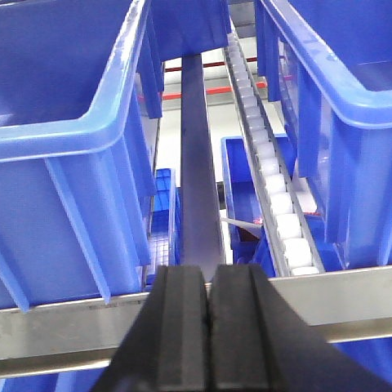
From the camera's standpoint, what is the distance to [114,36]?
607 millimetres

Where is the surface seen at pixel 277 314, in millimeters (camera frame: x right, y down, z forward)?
(17, 26, 88)

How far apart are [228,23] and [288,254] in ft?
1.70

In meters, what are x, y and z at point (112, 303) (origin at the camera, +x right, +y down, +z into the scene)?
(-0.064, 0.083, 0.320)

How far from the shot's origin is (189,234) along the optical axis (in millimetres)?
374

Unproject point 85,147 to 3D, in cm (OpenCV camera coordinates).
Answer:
(-6.2, -2.8, 23.0)

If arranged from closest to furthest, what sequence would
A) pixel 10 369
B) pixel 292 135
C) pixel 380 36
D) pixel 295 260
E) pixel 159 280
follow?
pixel 159 280 → pixel 10 369 → pixel 295 260 → pixel 292 135 → pixel 380 36

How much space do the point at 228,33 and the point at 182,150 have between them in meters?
0.38

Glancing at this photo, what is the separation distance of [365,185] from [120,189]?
0.562 feet

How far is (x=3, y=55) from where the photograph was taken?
619 millimetres

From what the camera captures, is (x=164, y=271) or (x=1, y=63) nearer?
(x=164, y=271)

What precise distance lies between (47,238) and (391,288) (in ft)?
0.89

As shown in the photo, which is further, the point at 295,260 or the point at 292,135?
the point at 292,135

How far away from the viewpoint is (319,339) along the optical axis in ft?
0.26

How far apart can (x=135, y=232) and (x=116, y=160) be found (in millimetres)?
67

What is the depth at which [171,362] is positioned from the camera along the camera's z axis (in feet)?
0.24

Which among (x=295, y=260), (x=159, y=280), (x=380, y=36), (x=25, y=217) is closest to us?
(x=159, y=280)

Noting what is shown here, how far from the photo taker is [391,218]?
0.961ft

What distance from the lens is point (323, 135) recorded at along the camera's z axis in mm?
332

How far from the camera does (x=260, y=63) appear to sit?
0.66 m

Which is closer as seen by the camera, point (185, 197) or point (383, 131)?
point (383, 131)

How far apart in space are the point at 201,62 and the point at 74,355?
1.850 feet

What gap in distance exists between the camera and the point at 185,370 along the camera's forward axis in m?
0.07
